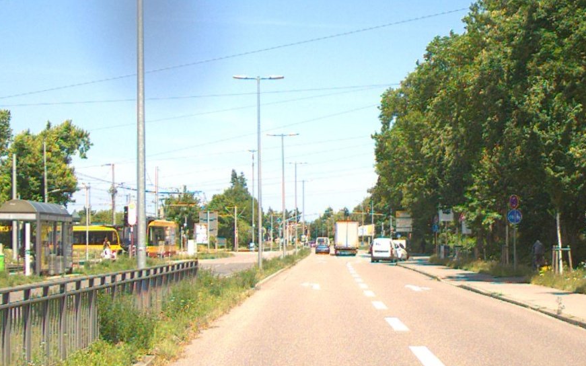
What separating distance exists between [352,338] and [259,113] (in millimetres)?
33880

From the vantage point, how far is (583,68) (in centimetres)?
3762

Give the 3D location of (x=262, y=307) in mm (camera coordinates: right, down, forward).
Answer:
(-677, 2686, 24442)

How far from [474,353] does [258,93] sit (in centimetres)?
3631

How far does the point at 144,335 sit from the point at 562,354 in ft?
18.7

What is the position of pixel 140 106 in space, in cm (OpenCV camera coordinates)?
(-285, -135, 2063)

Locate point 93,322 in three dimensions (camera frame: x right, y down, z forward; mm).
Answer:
(-2415, 1619, 13285)

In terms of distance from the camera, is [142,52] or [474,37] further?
[474,37]

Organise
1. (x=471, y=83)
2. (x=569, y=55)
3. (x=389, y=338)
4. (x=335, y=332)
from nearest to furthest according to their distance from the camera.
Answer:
(x=389, y=338) < (x=335, y=332) < (x=569, y=55) < (x=471, y=83)

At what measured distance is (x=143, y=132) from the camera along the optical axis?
67.8 ft

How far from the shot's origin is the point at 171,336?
49.7 ft

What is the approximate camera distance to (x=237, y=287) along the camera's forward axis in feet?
98.0

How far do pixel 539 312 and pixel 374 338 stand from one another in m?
7.79

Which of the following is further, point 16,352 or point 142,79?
point 142,79

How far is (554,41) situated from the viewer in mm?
38415

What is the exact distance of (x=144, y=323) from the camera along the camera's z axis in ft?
44.6

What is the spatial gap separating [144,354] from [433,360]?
12.1 ft

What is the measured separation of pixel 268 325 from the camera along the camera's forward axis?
1961 centimetres

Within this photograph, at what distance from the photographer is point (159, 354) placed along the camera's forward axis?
13498mm

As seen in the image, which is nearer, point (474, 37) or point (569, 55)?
point (569, 55)

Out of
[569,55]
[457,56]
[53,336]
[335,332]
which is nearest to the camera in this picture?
[53,336]

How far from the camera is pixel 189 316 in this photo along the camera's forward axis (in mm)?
18075

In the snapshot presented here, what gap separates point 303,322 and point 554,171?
1945 centimetres
